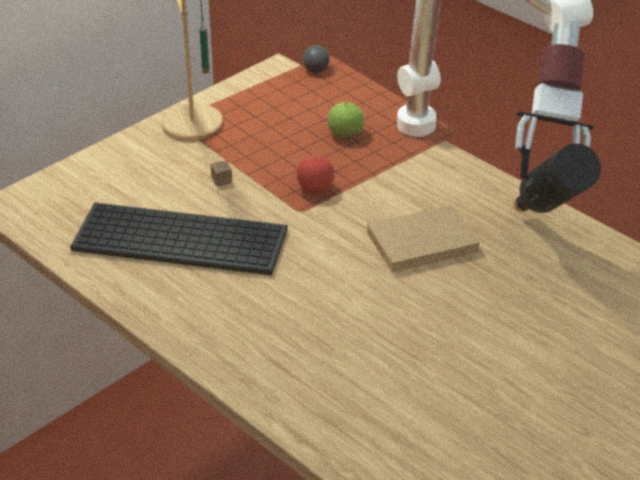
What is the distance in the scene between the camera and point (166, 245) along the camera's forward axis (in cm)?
227.0

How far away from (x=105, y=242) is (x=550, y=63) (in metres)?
0.82

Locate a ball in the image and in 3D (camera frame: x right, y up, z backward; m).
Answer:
(315, 59), at (-0.009, 0.372, -2.708)

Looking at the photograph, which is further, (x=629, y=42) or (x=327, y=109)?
(x=629, y=42)

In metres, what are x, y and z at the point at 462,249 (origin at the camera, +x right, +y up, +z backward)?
(0.245, -0.016, -2.261)

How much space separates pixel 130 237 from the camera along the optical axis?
7.501 ft

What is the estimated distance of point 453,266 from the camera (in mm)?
2249

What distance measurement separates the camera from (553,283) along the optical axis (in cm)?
221.3

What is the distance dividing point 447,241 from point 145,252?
52.0 cm

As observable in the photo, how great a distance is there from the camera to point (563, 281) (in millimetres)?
2217

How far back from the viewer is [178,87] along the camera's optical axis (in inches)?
117.75

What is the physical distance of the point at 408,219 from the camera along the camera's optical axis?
2.32 meters

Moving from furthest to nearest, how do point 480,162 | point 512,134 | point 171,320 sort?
point 512,134 → point 480,162 → point 171,320

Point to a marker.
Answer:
(204,48)

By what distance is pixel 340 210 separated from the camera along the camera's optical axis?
237.5 cm

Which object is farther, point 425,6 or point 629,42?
point 629,42

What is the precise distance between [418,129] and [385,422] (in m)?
0.76

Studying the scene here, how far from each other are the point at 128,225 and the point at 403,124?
0.59 metres

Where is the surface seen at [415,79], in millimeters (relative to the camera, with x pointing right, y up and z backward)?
(180, 303, -2481)
